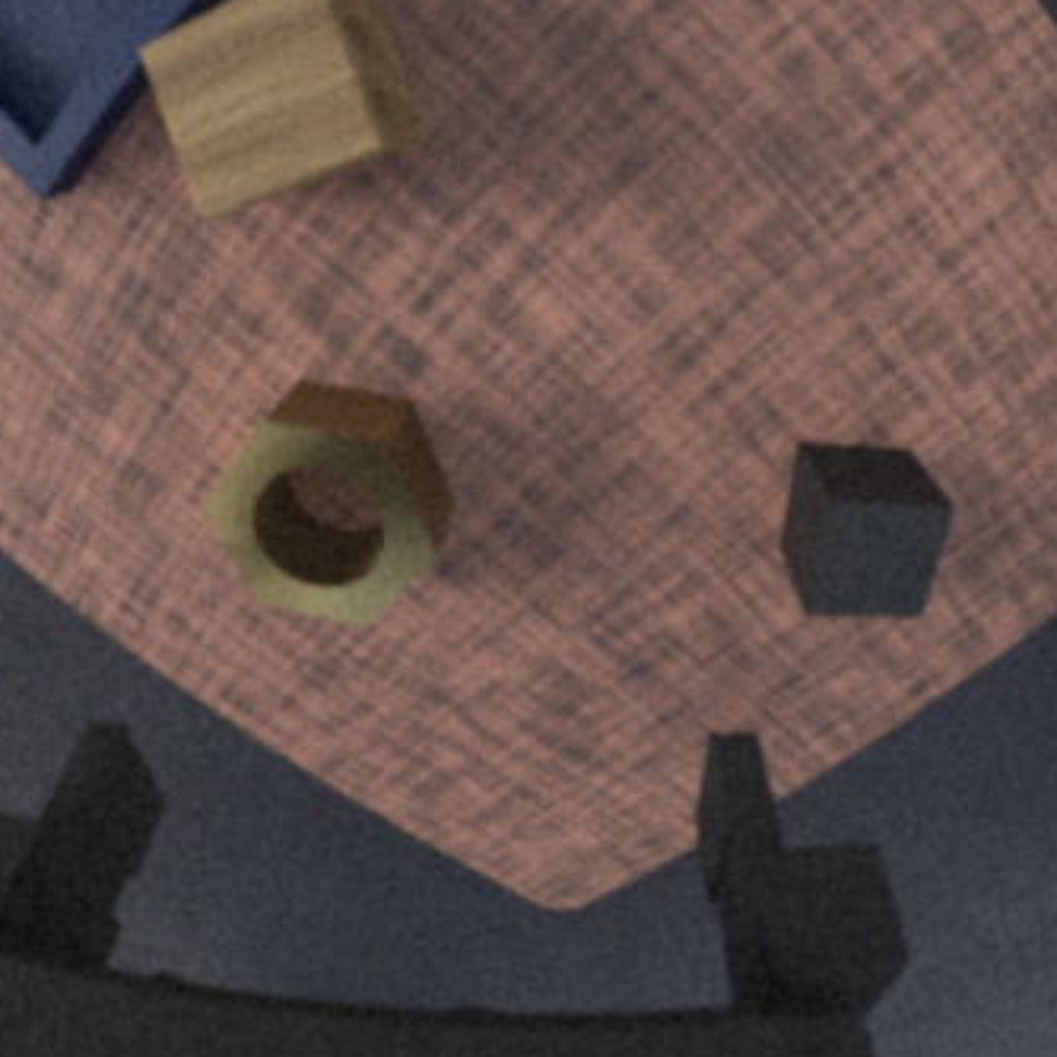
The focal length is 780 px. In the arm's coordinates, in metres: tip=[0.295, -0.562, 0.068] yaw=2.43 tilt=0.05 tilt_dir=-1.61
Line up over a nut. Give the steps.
Nut: pixel (312, 547)
Spot straight below the gripper: (448, 594)
Gap right in the picture ≈ -0.024 m
Gap up in the picture ≈ 0.017 m
Picture right, in the arm's axes = (cos(yaw), sin(yaw)) = (cos(2.43), sin(2.43)) = (-0.757, 0.653)
Picture up, in the arm's axes = (-sin(yaw), cos(yaw)) = (-0.653, -0.757)
Move = gap right × picture right + gap up × picture up = -0.024 × (-0.757, 0.653) + 0.017 × (-0.653, -0.757) = (0.007, -0.029) m
Target = tip + move = (0.295, -0.562) + (0.007, -0.029) = (0.302, -0.591) m
Length of the move = √(0.007² + (-0.029)²) = 0.030 m
Lined up before moving (within 0.02 m)? 0.030 ≥ 0.02, so no
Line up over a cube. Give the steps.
Cube: pixel (864, 531)
Spot straight below the gripper: (448, 594)
Gap right in the picture ≈ 0.077 m
Gap up in the picture ≈ 0.030 m
Picture right, in the arm's axes = (cos(yaw), sin(yaw)) = (cos(2.43), sin(2.43)) = (-0.757, 0.653)
Picture up, in the arm's axes = (-sin(yaw), cos(yaw)) = (-0.653, -0.757)
Move = gap right × picture right + gap up × picture up = 0.077 × (-0.757, 0.653) + 0.030 × (-0.653, -0.757) = (-0.078, 0.028) m
Target = tip + move = (0.295, -0.562) + (-0.078, 0.028) = (0.217, -0.534) m
Length of the move = √((-0.078)² + 0.028²) = 0.083 m
Lined up before moving (within 0.02 m)? 0.083 ≥ 0.02, so no
